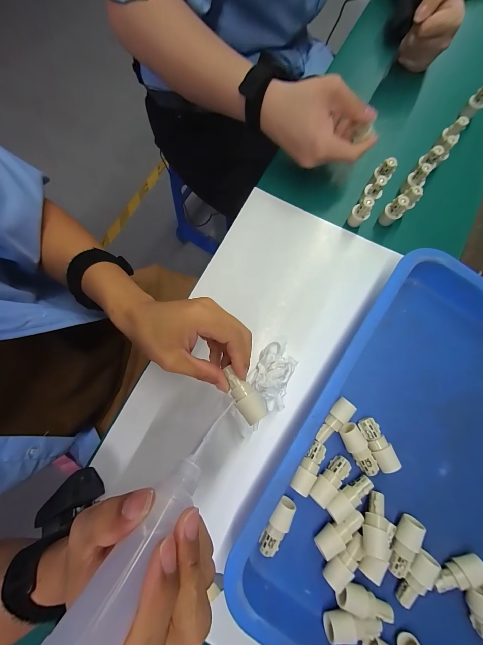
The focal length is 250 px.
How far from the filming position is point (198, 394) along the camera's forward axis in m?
0.312

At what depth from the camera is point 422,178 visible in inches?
13.36

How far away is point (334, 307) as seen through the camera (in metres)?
0.332

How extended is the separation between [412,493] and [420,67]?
2.035ft

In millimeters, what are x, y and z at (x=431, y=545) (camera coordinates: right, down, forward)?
(200, 235, 263)

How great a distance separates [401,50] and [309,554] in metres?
0.704

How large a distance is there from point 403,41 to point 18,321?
25.36 inches

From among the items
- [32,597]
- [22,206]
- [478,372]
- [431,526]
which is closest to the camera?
[32,597]

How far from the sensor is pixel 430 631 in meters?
0.254

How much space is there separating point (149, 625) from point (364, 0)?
0.864m

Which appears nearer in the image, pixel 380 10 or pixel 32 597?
pixel 32 597

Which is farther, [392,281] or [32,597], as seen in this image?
[392,281]

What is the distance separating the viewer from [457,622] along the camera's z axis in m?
0.261

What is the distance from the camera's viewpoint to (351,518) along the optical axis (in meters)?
0.258

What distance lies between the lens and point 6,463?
263mm

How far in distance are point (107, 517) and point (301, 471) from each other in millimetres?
188

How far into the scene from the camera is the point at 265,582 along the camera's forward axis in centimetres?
25.1

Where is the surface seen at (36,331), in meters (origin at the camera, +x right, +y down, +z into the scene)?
(-0.192, 0.009, 0.234)

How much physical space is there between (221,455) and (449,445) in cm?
26.7

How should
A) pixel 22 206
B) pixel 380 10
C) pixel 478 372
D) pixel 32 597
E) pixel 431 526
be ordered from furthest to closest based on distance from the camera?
pixel 380 10, pixel 478 372, pixel 431 526, pixel 22 206, pixel 32 597

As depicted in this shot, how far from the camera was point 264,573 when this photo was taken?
0.255m

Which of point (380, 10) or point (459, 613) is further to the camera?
point (380, 10)

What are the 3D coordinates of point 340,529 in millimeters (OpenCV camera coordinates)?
(100, 208, 252)
